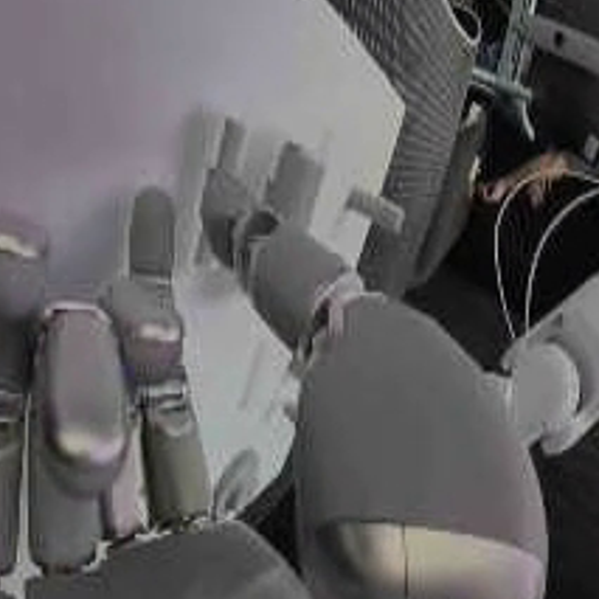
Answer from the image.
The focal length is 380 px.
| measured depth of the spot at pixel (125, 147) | 114 mm |
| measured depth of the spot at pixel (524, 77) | 1126 mm |
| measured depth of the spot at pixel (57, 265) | 106 mm |
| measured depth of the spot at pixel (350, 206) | 284 mm |
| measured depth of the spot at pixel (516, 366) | 390 mm |
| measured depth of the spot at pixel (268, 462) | 402 mm |
